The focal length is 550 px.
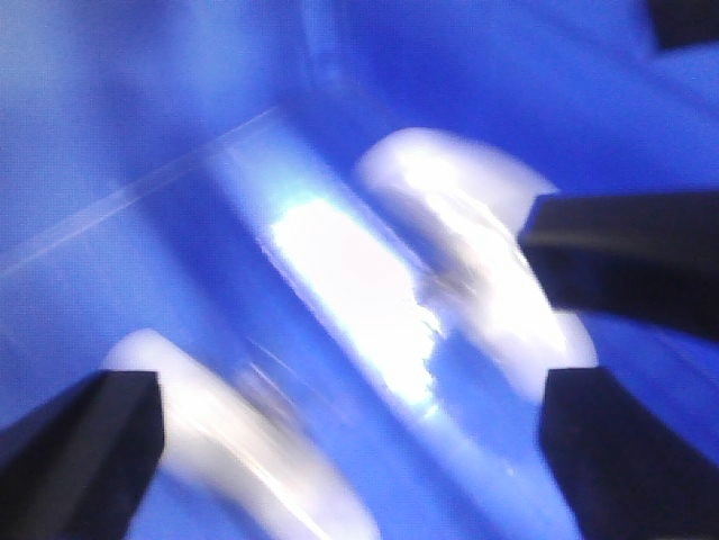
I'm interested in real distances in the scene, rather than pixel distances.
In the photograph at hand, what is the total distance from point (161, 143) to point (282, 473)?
19.8cm

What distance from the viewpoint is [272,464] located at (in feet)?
0.89

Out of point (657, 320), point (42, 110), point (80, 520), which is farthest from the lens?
point (42, 110)

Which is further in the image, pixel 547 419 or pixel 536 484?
pixel 536 484

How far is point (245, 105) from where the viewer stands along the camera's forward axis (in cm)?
35.6

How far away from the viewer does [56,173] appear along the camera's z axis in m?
0.30

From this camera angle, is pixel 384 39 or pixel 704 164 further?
pixel 384 39

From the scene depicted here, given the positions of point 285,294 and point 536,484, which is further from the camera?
point 285,294

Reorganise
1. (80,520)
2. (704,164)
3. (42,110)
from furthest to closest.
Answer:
1. (42,110)
2. (704,164)
3. (80,520)

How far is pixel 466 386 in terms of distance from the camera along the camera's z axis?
11.29 inches

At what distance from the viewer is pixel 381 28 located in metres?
0.34

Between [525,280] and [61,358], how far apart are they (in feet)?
0.80

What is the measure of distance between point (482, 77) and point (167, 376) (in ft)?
0.75

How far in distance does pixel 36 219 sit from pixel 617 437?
309 mm

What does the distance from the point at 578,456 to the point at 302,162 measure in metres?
0.29

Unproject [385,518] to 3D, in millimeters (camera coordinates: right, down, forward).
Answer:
(18, 126, 257)

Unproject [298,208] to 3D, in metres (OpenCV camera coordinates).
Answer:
(-0.030, -0.022, 0.339)

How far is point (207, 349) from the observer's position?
0.29 meters

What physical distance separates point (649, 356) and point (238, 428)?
211 millimetres

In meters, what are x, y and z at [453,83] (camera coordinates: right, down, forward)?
(0.061, -0.092, 0.319)

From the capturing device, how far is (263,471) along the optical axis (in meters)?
0.27

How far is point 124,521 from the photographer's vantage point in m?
0.10

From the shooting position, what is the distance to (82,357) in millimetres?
288
